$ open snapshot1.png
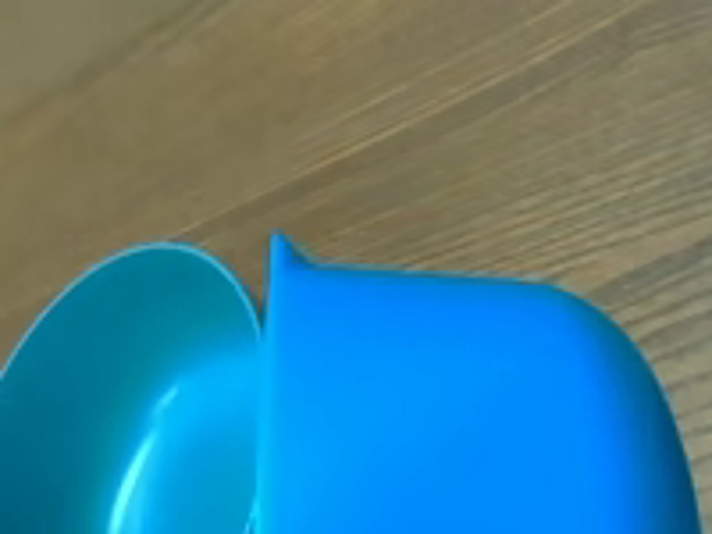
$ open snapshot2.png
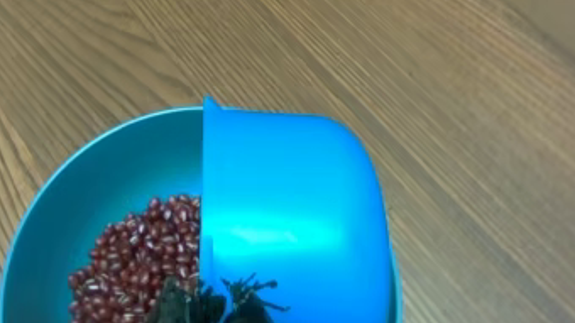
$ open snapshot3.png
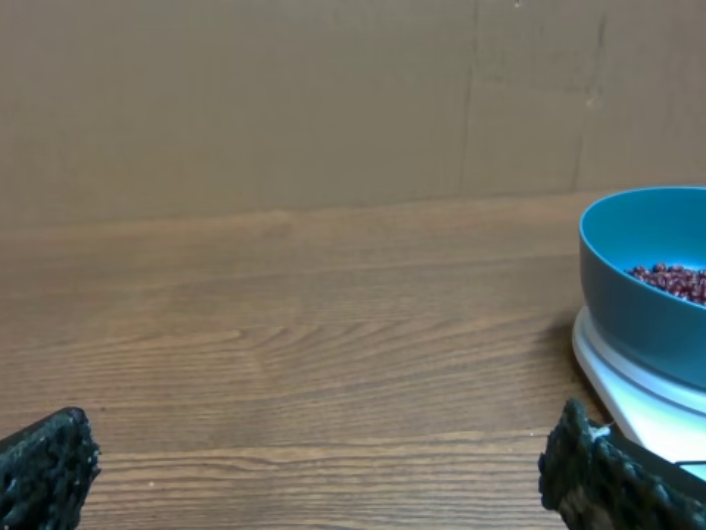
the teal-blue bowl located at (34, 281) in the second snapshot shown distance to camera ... 9.5 in
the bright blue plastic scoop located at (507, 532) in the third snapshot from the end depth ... 4.2 in
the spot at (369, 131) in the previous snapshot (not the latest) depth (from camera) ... 15.2 in
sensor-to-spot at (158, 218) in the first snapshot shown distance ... 23.7 in
